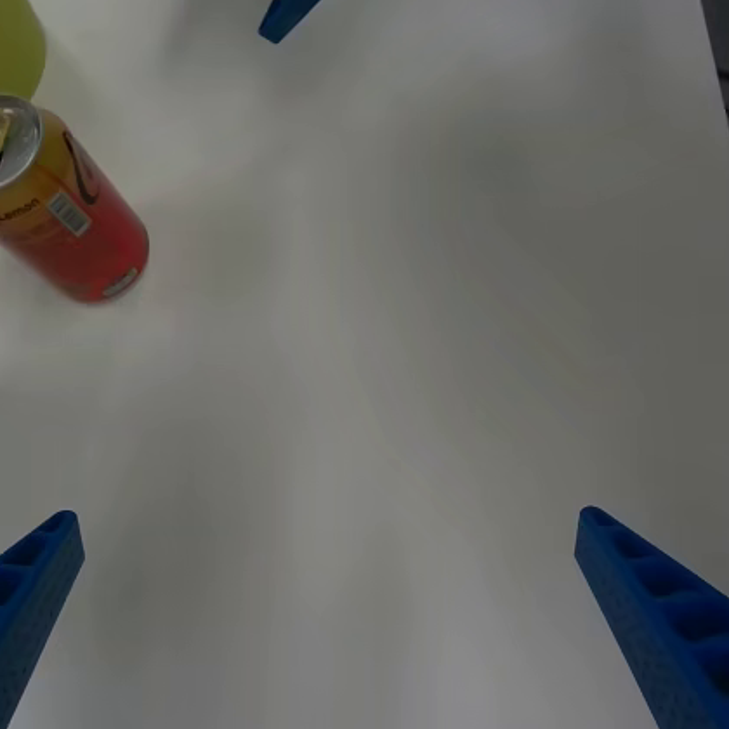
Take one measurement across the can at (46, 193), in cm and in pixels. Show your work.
True size ≈ 6.3 cm
Edge pixels: (5, 248), (81, 147)
Apparent size = sqrt((81 - 5)^2 + (248 - 147)^2) = 126 px
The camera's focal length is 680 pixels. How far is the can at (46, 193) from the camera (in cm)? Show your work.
Depth = focal length * true size / apparent size = 680 * 6.3 / 126 = 34.0 cm
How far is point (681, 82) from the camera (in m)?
0.402
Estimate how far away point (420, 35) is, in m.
0.439
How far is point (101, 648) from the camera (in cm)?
34.5
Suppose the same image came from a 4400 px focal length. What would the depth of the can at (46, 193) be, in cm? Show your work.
Depth = focal length * true size / apparent size = 4400 * 6.3 / 126 = 220.0 cm
